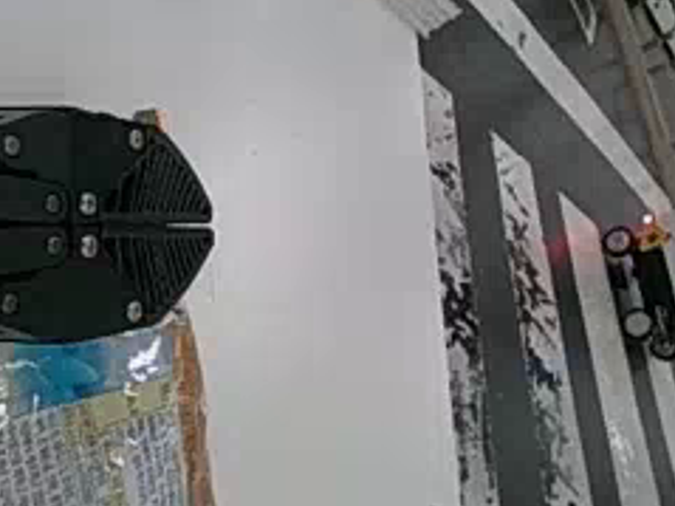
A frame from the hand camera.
far object point 413,12 vs point 487,9: point 487,9
point 326,425 depth from viewpoint: 0.35 meters
point 464,281 z distance from camera: 2.12 meters
point 642,97 depth beyond point 535,326: 4.07 meters
